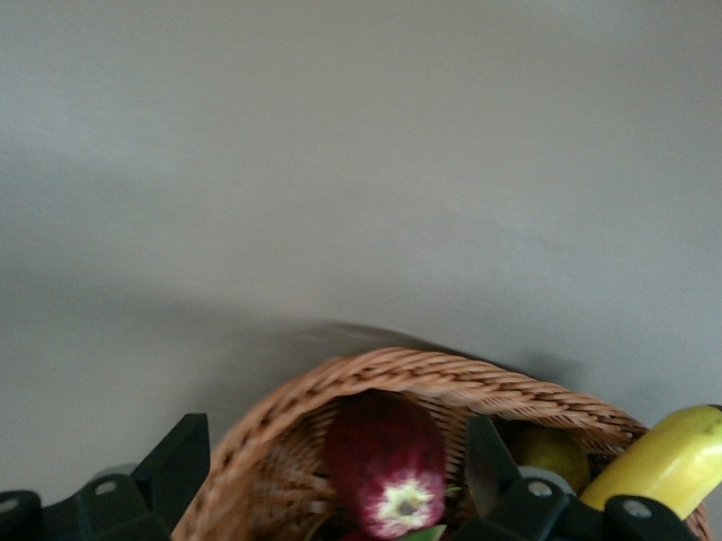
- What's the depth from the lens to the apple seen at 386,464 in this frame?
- 227 mm
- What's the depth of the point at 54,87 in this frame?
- 248 mm
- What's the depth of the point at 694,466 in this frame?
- 212 mm
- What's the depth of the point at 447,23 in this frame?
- 279 mm
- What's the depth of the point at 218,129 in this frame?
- 265 mm
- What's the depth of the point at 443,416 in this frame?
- 298 mm
